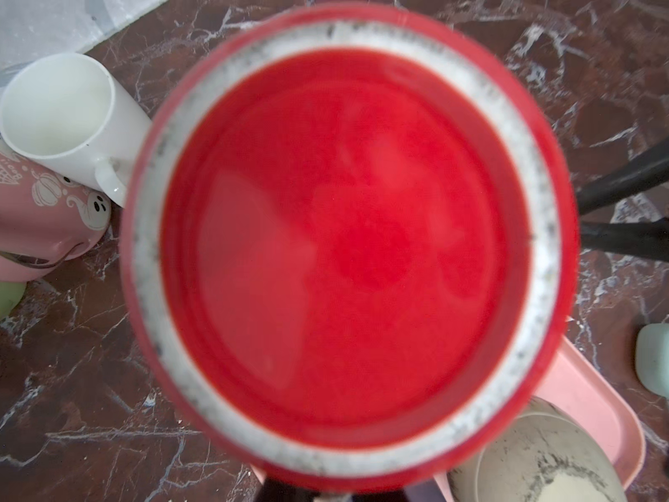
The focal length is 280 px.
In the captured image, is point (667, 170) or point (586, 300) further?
point (586, 300)

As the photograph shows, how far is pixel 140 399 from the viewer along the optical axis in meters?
0.259

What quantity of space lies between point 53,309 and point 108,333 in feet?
0.198

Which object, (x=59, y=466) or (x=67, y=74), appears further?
(x=59, y=466)

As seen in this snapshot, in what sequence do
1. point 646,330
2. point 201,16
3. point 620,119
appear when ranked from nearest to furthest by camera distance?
point 646,330 < point 620,119 < point 201,16

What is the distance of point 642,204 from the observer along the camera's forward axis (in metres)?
0.284

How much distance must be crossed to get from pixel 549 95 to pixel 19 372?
603 millimetres

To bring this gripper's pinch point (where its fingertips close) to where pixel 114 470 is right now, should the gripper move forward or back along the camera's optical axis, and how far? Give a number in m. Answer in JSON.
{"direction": "forward", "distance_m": 0.154}

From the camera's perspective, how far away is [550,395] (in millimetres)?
246

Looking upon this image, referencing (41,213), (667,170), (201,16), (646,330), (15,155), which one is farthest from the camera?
(201,16)

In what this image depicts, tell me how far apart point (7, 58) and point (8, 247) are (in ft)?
0.865

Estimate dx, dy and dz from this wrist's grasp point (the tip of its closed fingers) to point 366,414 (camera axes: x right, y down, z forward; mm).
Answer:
(5, -19, -37)

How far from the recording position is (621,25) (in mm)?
332

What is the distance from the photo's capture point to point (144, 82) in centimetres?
33.1

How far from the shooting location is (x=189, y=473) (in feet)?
0.806

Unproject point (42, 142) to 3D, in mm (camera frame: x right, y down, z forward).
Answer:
(-220, -76, 217)

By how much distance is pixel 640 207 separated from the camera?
28.3 centimetres

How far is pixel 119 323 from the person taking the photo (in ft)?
0.900

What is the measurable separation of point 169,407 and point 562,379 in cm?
35.4

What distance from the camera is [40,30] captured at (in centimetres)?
33.5

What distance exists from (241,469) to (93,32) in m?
0.501

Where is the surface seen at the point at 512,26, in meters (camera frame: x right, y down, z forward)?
(0.217, -0.255, 0.335)

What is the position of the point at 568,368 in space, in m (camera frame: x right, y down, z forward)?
(0.213, 0.100, 0.250)

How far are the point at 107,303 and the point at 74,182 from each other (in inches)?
4.25

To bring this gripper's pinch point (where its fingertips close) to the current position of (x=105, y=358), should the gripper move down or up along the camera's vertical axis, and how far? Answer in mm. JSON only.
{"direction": "down", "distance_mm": 43}

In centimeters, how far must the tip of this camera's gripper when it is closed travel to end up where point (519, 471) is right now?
14.4

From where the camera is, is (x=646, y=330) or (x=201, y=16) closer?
(x=646, y=330)
